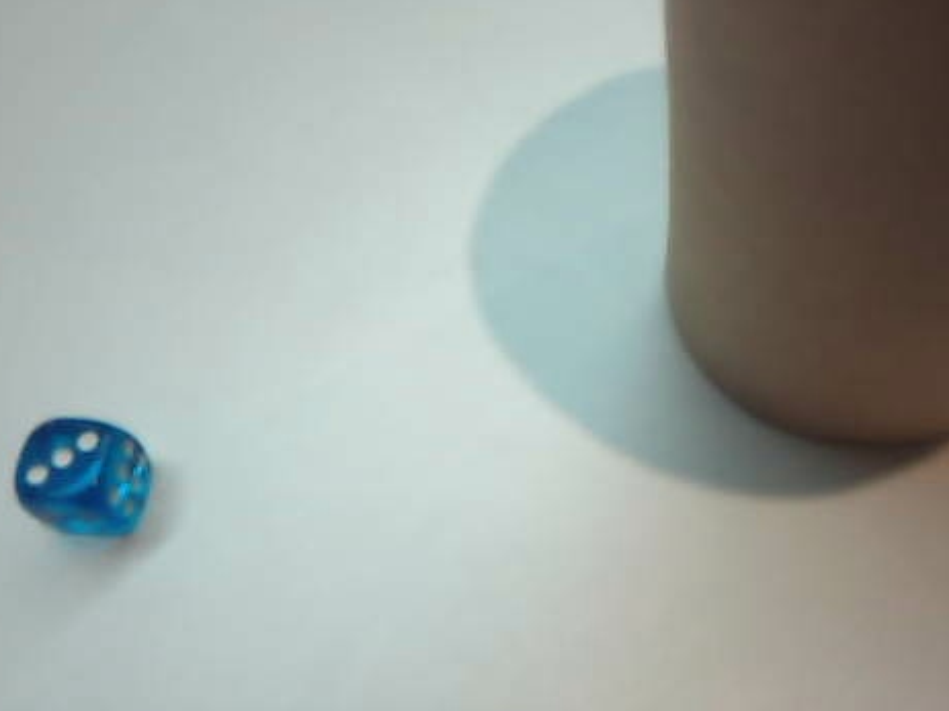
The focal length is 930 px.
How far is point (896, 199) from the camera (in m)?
0.077
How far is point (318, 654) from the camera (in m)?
0.114
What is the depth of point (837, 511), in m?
0.122
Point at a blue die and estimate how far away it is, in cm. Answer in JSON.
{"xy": [83, 470], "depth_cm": 11.1}
